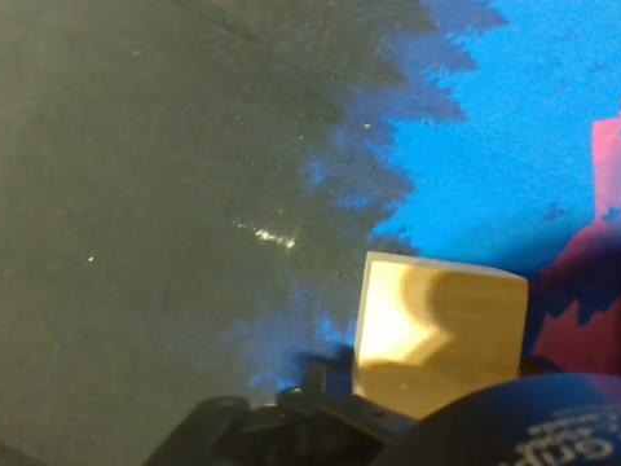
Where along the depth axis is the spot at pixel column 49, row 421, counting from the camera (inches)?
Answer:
About 11.2 in.
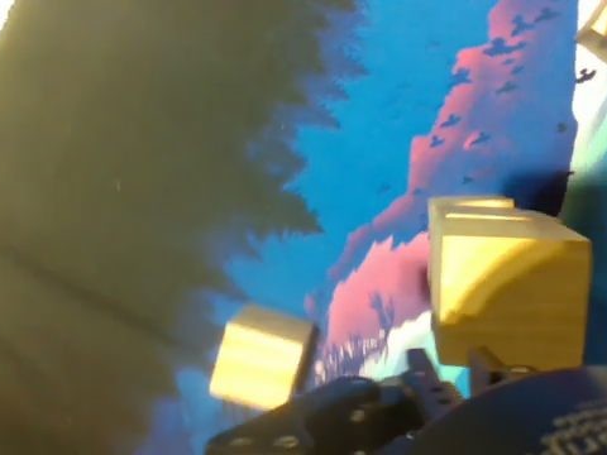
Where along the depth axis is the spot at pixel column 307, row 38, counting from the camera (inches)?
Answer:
About 18.0 in.
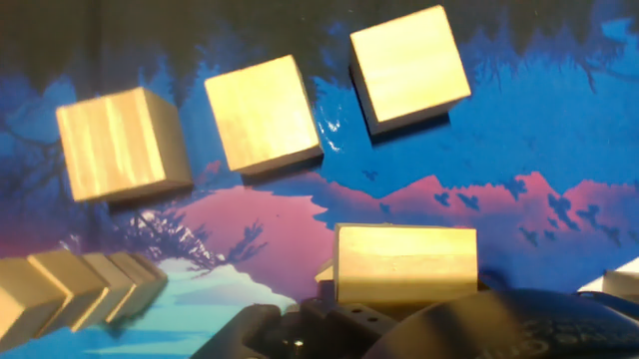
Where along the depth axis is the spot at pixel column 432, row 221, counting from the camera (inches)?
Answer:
About 13.2 in.
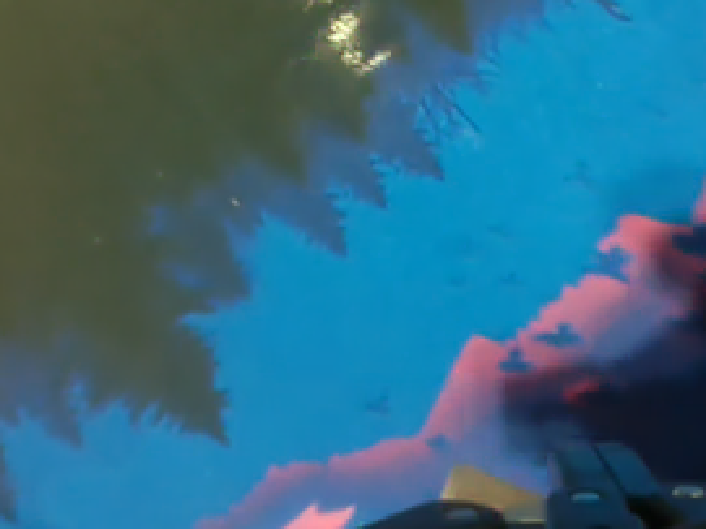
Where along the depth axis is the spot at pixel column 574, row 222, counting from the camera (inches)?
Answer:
About 17.8 in.
